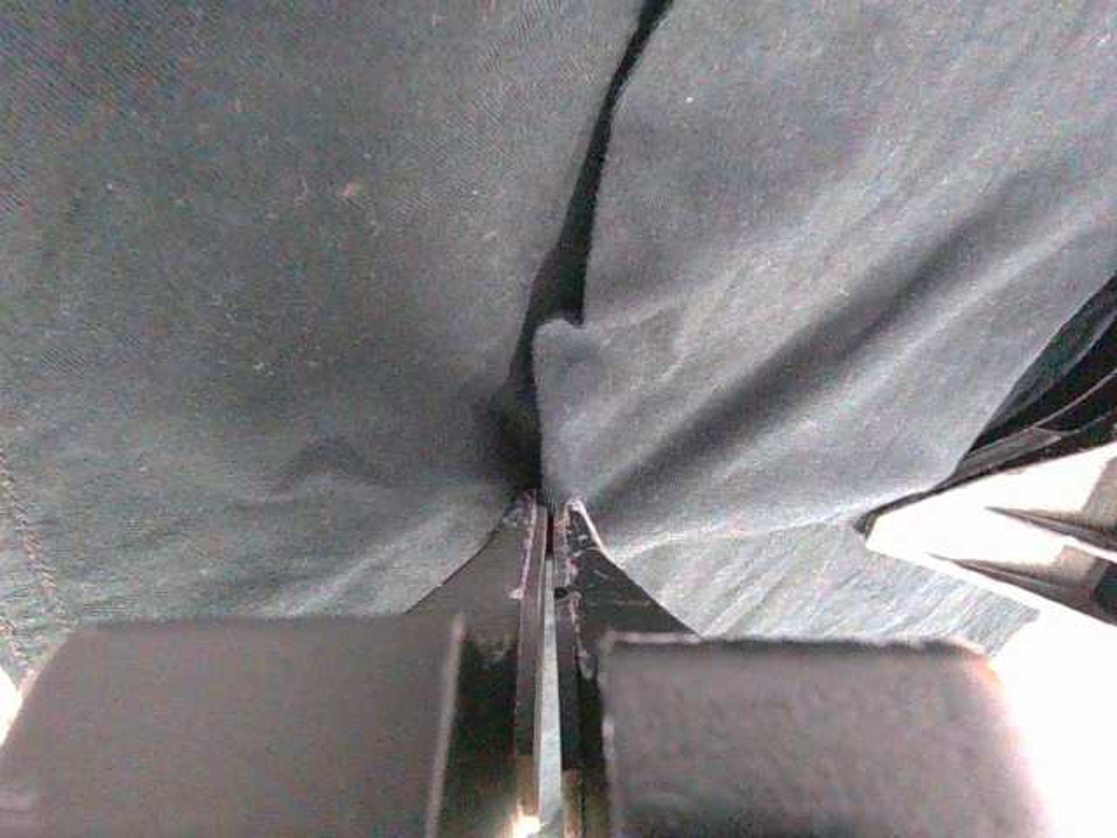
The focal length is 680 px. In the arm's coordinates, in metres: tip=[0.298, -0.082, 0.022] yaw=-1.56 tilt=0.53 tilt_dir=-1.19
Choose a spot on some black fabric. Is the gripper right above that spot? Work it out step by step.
Black fabric: at (822, 350)
Going straight down, the gripper lands at: (534, 489)
Offset right in the picture ~ 0.077 m
Offset up in the picture ~ 0.017 m
Picture right, in the arm's axes = (cos(yaw), sin(yaw)) = (cos(-1.56), sin(-1.56)) = (0.011, -1.000)
Picture up, in the arm's axes = (-sin(yaw), cos(yaw)) = (1.000, 0.011)
Move = offset right * picture right + offset up * picture up = 0.077 * (0.011, -1.000) + 0.017 * (1.000, 0.011) = (0.018, -0.077) m
Goal = tip + move = (0.298, -0.082) + (0.018, -0.077) = (0.316, -0.159) m
Distance to move = sqrt(0.018**2 + (-0.077)**2) = 0.079 m
Lined up (within 0.02 m)? 0.079 >= 0.02, so no
